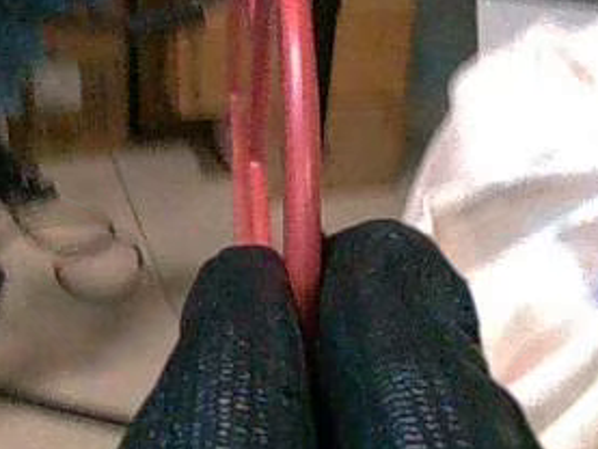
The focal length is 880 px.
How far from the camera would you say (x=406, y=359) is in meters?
0.070

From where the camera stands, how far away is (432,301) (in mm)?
80

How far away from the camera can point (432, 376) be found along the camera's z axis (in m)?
0.068

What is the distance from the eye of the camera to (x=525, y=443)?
0.065 metres

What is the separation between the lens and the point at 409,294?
3.17 inches

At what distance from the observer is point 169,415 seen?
0.065 meters

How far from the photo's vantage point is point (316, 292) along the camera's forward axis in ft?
0.286

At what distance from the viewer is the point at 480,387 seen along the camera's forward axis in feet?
0.225
